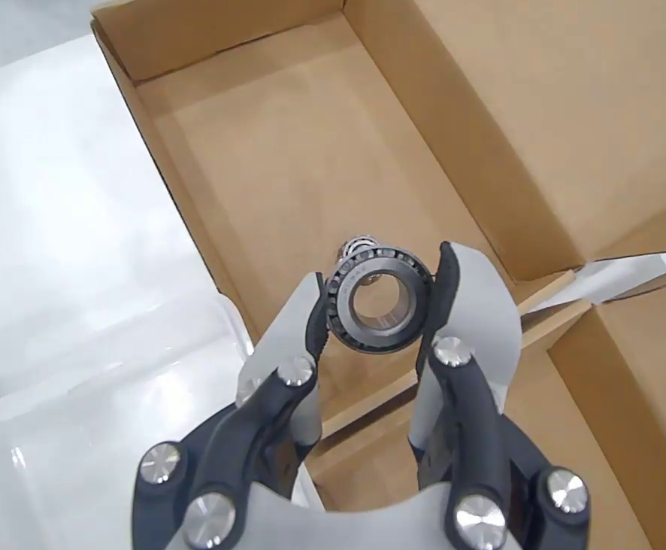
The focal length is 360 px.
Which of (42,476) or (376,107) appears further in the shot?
(376,107)

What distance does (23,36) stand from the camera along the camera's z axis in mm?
992

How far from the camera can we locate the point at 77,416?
253mm

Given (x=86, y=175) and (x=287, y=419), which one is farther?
(x=86, y=175)

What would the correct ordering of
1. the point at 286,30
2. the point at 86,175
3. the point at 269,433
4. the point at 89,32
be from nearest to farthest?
1. the point at 269,433
2. the point at 86,175
3. the point at 286,30
4. the point at 89,32

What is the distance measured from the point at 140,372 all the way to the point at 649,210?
373mm

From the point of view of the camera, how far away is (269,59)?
12.43 inches

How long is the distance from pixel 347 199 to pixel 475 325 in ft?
0.717

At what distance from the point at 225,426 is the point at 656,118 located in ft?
1.085

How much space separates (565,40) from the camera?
244 mm

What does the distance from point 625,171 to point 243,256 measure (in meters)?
0.283

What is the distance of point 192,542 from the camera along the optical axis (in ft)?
0.182

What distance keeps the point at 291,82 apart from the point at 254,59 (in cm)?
3.8

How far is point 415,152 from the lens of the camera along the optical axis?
30.6 cm

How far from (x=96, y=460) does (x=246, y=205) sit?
20.5 cm

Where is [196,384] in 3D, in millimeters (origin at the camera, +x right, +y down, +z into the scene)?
(-97, 77, 260)

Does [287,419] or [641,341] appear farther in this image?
[641,341]

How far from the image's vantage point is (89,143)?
296 millimetres

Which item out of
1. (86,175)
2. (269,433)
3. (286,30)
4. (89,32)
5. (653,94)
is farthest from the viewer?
(89,32)

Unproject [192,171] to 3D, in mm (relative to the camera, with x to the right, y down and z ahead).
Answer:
(-113, -82, 291)

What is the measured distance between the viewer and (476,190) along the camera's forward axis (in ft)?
0.920

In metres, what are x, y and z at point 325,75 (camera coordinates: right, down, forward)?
(-0.009, -0.177, 0.317)

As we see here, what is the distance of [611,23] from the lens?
240mm
